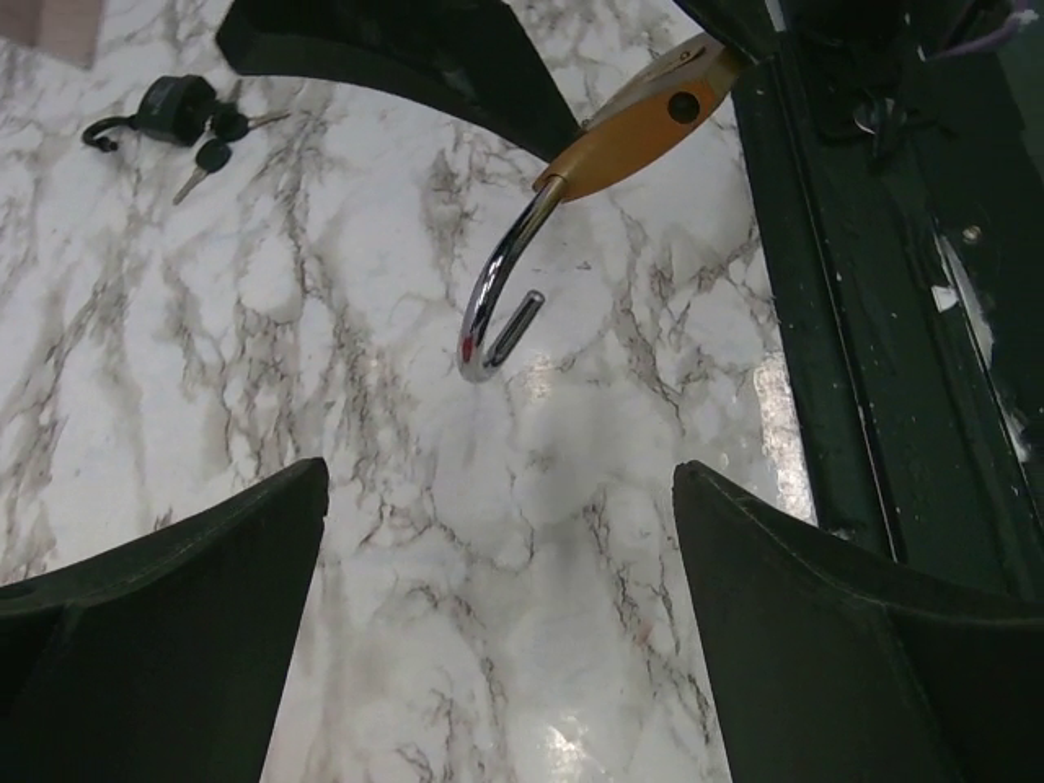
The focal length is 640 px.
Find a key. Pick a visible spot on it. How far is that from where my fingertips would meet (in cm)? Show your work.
Where the fingertips would meet: at (499, 480), depth ≈ 14.9 cm
Key: at (216, 154), depth ≈ 50.7 cm
Forward = object depth - fingertip depth = 50.7 - 14.9 = 35.8 cm
Right of the fingertips ≈ -24.2 cm
Down from the fingertips ≈ -21.5 cm
Straight-line distance = sqrt(forward^2 + right^2 + down^2) = sqrt(35.8^2 + (-24.2)^2 + (-21.5)^2) = 48.3 cm
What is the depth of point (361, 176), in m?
0.474
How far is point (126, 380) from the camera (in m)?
0.442
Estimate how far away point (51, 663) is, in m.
0.065
